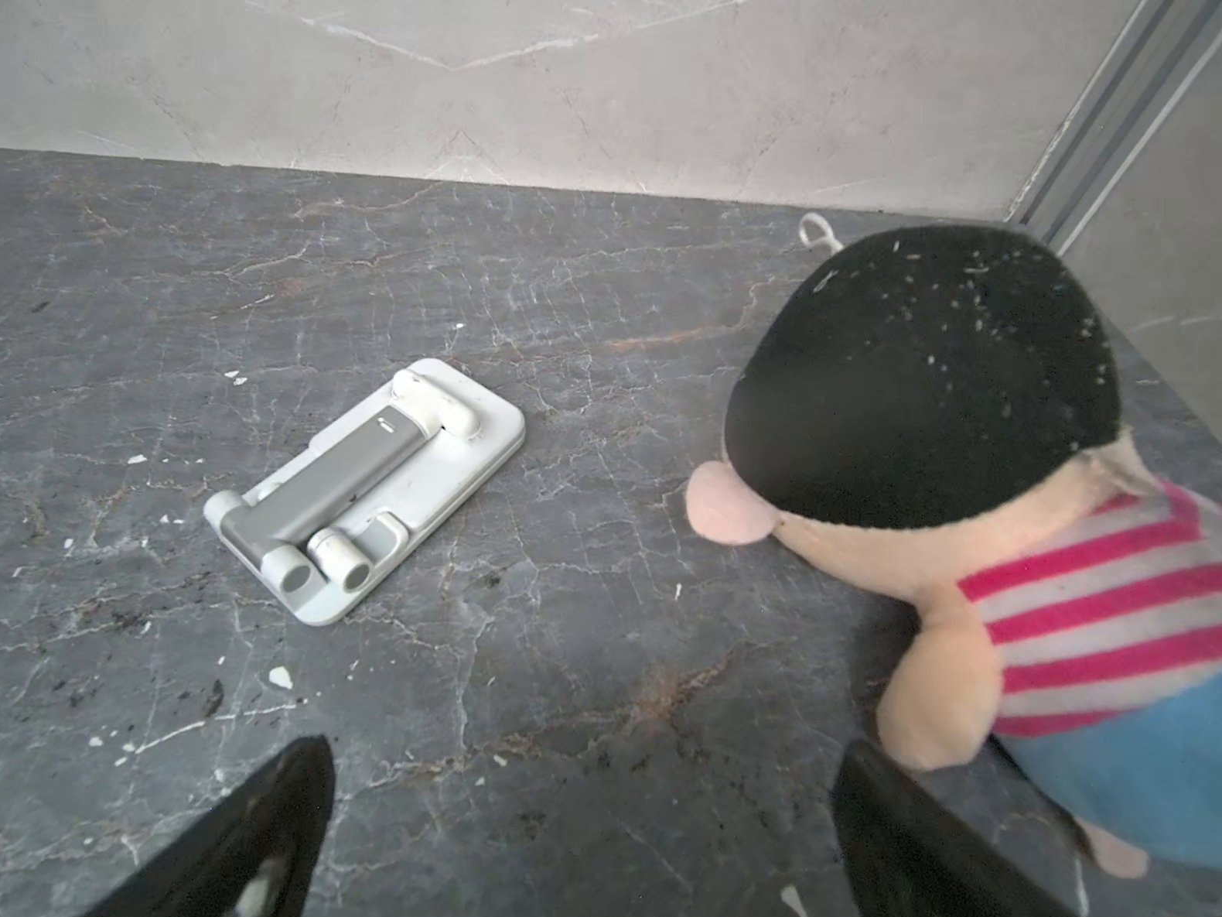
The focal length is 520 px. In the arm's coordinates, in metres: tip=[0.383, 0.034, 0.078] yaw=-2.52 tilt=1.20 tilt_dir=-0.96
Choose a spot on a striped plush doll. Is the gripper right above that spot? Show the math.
Striped plush doll: pixel (1134, 636)
Spot straight below the gripper: (571, 830)
Gap right in the picture ≈ 0.127 m
Gap up in the picture ≈ 0.026 m
Picture right, in the arm's axes = (cos(yaw), sin(yaw)) = (cos(-2.52), sin(-2.52)) = (-0.813, -0.582)
Picture up, in the arm's axes = (-sin(yaw), cos(yaw)) = (0.582, -0.813)
Move = gap right · picture right + gap up · picture up = 0.127 · (-0.813, -0.582) + 0.026 · (0.582, -0.813) = (-0.088, -0.095) m
Target = tip + move = (0.383, 0.034) + (-0.088, -0.095) = (0.295, -0.061) m
Length of the move = √((-0.088)² + (-0.095)²) = 0.129 m
Lined up (within 0.02 m)? 0.129 ≥ 0.02, so no
